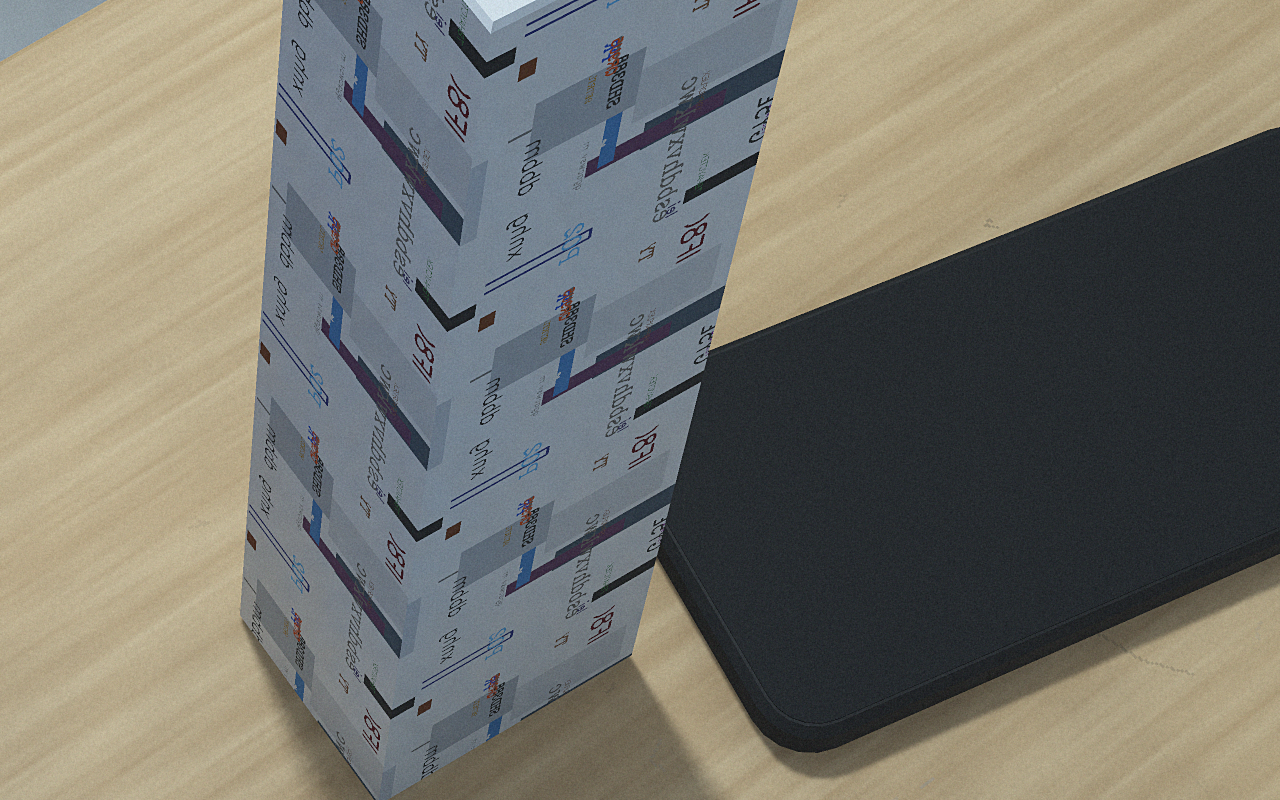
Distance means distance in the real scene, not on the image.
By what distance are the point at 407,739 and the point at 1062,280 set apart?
14.9 cm

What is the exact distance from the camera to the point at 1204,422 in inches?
26.61

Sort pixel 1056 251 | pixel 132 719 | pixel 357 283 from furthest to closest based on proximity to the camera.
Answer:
pixel 1056 251 > pixel 132 719 > pixel 357 283

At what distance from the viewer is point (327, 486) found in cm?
57.7

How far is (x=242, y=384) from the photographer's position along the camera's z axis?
0.667 meters

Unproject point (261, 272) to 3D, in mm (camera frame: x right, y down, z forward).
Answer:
(-64, -22, 679)

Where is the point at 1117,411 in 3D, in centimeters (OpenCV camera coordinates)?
(8.0, 0.2, 67.5)

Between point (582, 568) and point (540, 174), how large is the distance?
0.412 feet

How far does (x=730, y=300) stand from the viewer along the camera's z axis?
68.7cm

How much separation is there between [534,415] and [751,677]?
108 mm

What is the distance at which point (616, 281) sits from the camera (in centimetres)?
53.0

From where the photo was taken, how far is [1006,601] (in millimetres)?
654

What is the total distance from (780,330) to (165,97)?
0.115 m

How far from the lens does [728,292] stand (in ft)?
2.257

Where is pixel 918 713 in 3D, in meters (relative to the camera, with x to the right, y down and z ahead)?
(0.045, 0.051, 0.651)

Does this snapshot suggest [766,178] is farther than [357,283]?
Yes

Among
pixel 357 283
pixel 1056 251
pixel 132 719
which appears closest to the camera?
pixel 357 283

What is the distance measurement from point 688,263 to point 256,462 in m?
0.092

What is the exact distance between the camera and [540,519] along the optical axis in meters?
0.579

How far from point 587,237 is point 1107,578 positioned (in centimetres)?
17.4

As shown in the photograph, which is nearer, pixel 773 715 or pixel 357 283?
pixel 357 283

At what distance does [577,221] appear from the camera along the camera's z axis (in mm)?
508
